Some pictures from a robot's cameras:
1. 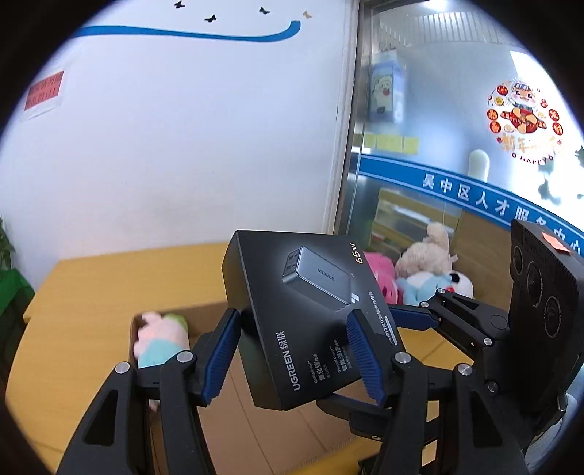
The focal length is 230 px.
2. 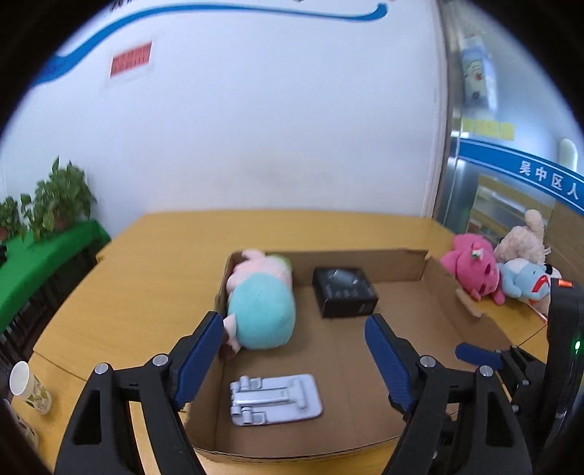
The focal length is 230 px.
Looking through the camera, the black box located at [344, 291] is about 0.377 meters away.
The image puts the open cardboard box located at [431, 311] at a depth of 0.391 meters.
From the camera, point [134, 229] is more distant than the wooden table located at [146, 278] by 0.236 meters.
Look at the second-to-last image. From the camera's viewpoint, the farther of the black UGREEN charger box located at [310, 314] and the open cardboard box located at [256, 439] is the open cardboard box.
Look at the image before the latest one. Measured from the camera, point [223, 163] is 0.787 meters away.
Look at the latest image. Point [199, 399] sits 0.175 meters from the camera.
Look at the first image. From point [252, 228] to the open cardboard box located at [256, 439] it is 0.816 meters.
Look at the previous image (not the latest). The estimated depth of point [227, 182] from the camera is 0.827 meters.
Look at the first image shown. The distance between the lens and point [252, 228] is 0.961 meters.
